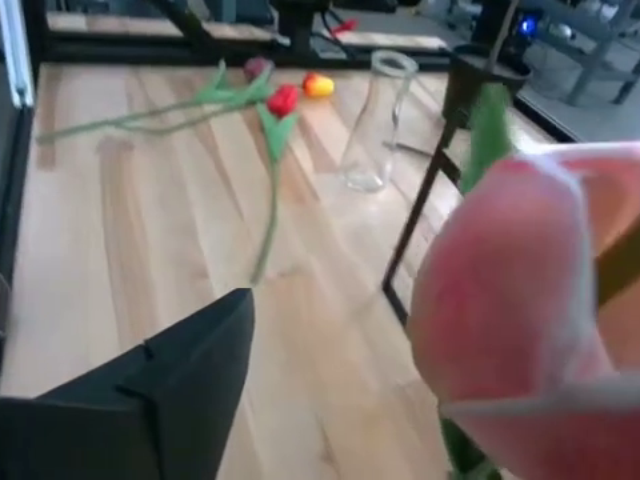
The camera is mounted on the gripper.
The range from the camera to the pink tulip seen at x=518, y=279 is 6.1 cm.
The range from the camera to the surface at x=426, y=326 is 7.1 cm.
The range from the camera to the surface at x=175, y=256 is 38.4 cm.
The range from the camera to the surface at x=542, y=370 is 5.9 cm.
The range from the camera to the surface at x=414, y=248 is 44.3 cm.
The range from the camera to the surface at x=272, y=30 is 77.9 cm.
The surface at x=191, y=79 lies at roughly 62.7 cm from the camera.
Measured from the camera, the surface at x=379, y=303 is 38.3 cm away.
